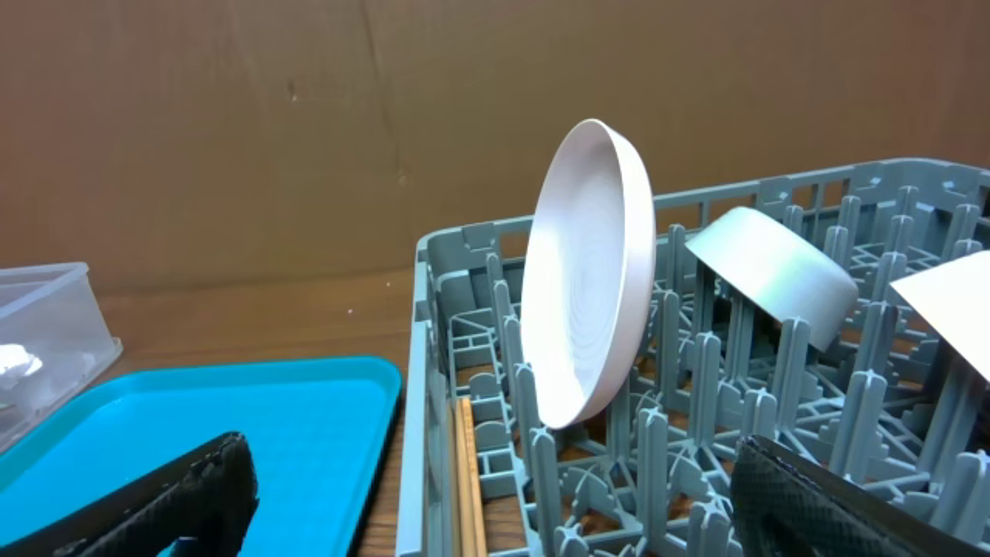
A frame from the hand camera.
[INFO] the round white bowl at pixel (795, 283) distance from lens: 30.4 centimetres
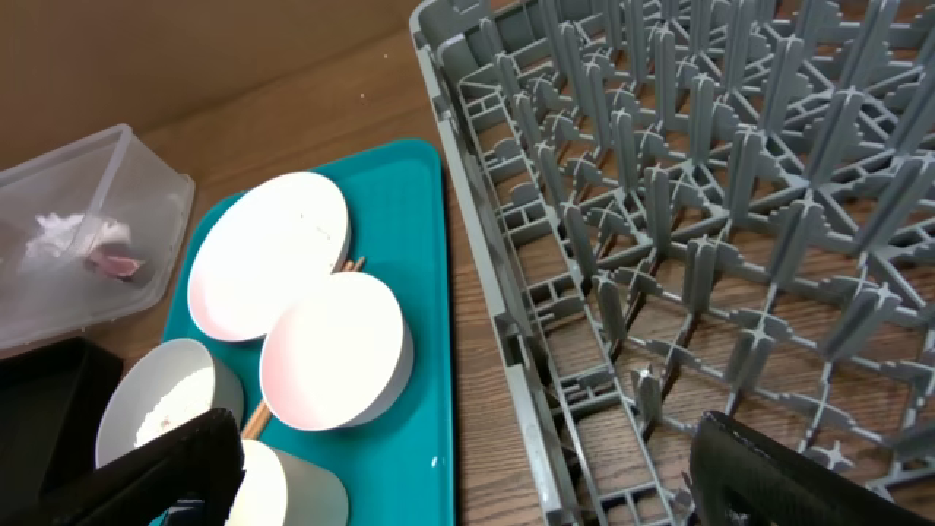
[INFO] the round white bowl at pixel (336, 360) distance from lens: 37.9 centimetres
